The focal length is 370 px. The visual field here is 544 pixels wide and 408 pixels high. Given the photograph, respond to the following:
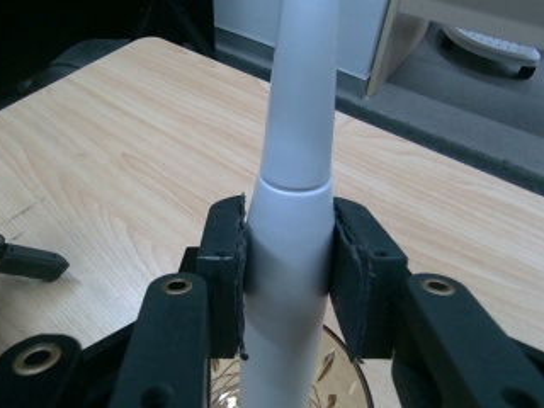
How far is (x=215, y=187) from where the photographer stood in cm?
32.1

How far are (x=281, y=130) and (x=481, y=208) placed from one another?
29.9 centimetres

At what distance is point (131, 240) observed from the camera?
28.2 centimetres

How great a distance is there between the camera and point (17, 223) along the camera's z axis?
28.8cm

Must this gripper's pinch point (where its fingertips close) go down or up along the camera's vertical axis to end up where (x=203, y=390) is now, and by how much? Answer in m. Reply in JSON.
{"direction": "down", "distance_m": 0.018}

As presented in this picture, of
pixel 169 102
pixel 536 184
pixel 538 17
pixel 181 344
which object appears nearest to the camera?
pixel 181 344

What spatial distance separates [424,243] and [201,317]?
0.27 m

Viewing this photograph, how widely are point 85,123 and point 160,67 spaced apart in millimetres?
122

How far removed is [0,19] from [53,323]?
1.34 meters

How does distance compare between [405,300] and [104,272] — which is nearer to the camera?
[405,300]

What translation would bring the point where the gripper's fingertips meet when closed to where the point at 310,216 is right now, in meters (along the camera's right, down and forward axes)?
(0.006, -0.004, -0.028)

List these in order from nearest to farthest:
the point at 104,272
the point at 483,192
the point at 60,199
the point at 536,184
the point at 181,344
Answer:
the point at 181,344
the point at 104,272
the point at 60,199
the point at 483,192
the point at 536,184

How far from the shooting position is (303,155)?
8.0cm

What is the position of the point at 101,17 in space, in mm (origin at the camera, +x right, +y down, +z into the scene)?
(-680, -742, 1427)

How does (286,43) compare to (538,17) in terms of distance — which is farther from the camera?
(538,17)

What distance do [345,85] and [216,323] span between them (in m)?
1.47

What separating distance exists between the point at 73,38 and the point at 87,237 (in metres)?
1.42

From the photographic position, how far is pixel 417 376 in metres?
0.07

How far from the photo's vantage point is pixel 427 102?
1.39m

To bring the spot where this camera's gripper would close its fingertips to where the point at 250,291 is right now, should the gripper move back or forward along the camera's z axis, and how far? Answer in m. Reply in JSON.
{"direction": "back", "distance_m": 0.018}

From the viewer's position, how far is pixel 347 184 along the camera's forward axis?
330mm

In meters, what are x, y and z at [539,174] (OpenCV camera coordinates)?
(0.825, -0.092, 1.177)

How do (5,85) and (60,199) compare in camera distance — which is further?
(5,85)

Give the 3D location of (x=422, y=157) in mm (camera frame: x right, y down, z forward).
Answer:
(142, -44, 357)

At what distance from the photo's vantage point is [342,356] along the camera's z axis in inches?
5.09

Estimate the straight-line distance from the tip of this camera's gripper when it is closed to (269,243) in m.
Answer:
0.03

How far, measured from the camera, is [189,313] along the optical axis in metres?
0.06
